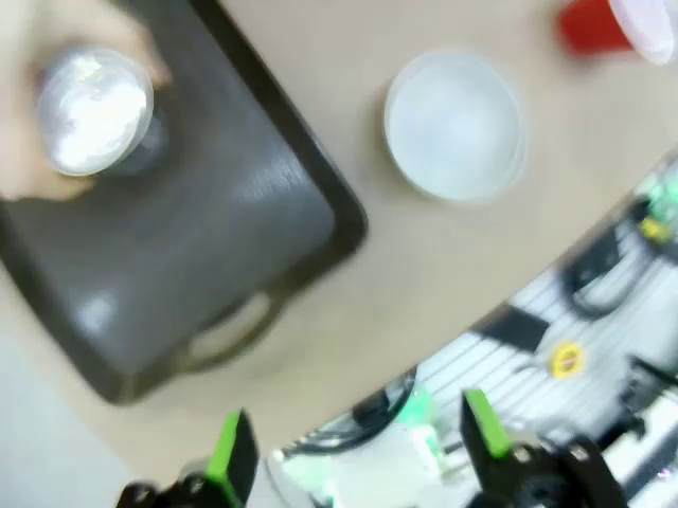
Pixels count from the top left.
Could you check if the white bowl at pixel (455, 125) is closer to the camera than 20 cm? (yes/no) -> No
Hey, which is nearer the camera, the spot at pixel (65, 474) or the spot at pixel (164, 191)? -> It's the spot at pixel (164, 191).
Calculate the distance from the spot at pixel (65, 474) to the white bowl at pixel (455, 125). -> The distance is about 81.9 cm.
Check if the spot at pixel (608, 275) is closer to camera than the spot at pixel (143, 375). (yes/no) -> No
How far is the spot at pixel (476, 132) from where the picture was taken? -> Depth: 30.7 cm.
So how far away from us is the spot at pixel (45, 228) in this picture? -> The spot at pixel (45, 228) sits about 26.9 cm away.
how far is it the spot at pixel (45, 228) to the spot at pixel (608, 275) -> Roughly 75.4 cm in a straight line.
